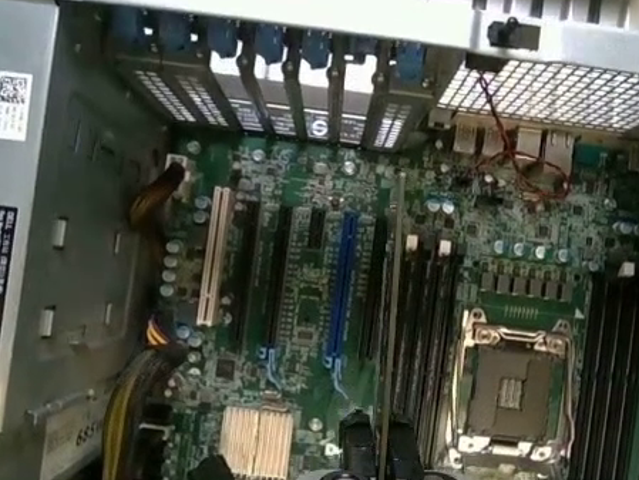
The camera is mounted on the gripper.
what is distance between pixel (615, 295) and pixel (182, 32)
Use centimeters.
~29.6 centimeters

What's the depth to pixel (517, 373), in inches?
Roughly 13.7 inches from the viewpoint.

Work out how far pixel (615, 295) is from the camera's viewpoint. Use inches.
That's 13.8 inches.

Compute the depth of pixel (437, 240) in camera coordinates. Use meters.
Maybe 0.357 meters.

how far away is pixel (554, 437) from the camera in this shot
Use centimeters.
34.5 centimeters from the camera.

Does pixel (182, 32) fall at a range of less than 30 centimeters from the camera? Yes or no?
Yes.

